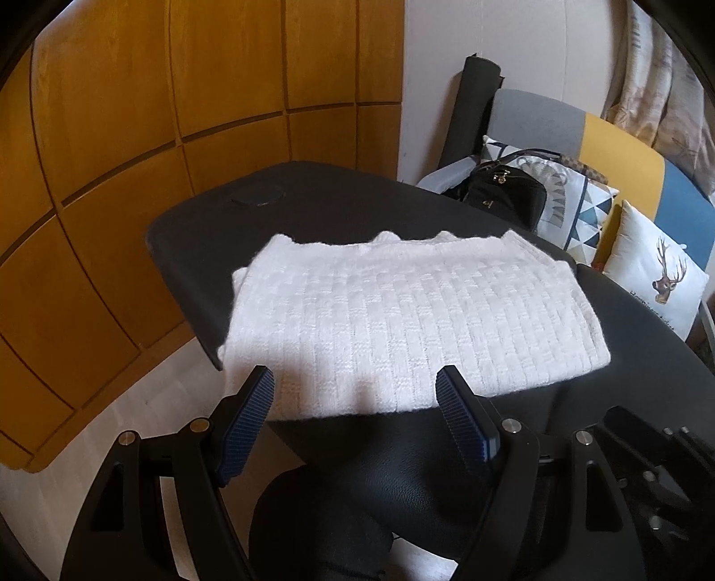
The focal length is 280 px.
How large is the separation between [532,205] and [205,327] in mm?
840

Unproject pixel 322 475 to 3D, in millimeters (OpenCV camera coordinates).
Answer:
(-27, 157, 208)

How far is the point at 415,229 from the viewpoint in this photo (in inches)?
18.70

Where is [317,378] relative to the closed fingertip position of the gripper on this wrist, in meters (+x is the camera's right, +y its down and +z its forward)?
(-0.031, 0.035, 0.104)

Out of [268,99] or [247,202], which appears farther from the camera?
[268,99]

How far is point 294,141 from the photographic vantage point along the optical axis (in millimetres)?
847

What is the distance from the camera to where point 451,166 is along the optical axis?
2.649 feet

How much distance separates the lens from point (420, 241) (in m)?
0.406

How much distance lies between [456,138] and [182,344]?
136.5 cm

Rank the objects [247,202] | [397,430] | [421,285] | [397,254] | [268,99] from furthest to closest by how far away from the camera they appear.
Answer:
[268,99], [247,202], [397,254], [421,285], [397,430]

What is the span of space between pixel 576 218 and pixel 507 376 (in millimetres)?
771

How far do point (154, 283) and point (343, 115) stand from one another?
946 mm

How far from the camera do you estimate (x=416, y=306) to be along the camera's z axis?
0.914 ft

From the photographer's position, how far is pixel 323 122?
35.30 inches

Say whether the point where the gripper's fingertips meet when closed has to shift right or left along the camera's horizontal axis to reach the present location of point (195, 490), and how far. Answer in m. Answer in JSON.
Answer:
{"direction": "left", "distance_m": 0.038}

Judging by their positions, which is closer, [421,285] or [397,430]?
[397,430]

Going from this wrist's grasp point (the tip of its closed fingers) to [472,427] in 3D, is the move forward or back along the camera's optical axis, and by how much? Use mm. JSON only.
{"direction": "back", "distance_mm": 55}

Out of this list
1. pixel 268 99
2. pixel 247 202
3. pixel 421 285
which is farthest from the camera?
pixel 268 99

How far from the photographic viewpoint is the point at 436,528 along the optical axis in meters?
0.160

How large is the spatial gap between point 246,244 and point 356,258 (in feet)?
0.709

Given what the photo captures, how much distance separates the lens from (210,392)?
2.505 feet

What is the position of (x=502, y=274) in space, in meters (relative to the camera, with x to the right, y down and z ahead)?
(0.189, -0.031, 0.311)

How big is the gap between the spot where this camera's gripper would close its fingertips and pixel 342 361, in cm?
11.4

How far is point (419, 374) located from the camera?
23.4 centimetres

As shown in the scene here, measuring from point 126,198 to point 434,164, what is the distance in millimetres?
1389

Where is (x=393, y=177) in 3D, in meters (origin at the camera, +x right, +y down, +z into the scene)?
(0.241, -0.708, 1.487)
